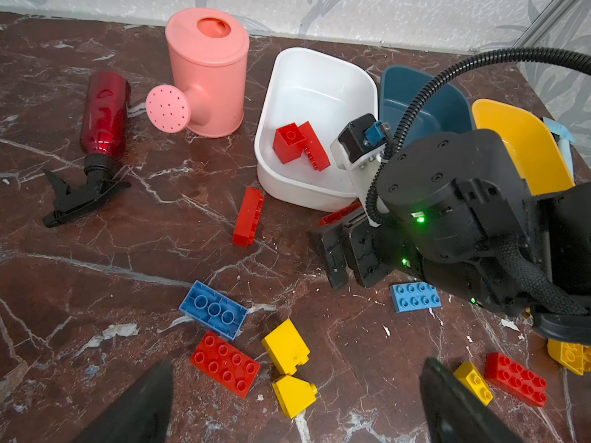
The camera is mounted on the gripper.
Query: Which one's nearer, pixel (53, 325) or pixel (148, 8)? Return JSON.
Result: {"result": "pixel (53, 325)"}
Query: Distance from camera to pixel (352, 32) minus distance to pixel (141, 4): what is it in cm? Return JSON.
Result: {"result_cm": 13.2}
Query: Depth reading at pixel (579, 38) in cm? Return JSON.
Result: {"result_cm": 65.0}
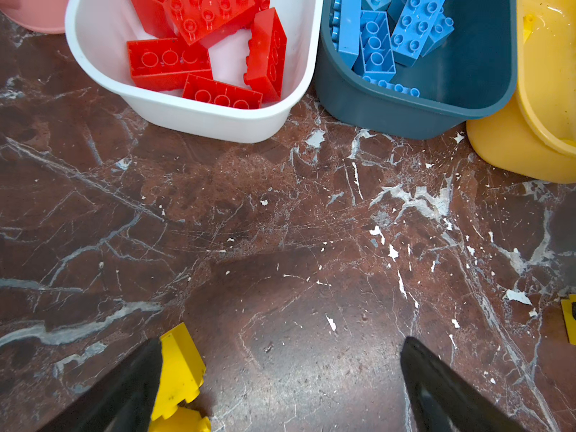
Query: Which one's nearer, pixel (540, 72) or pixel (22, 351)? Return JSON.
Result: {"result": "pixel (22, 351)"}
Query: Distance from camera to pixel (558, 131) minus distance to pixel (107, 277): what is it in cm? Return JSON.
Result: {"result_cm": 9.7}
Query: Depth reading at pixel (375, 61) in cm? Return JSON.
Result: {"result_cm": 23.7}
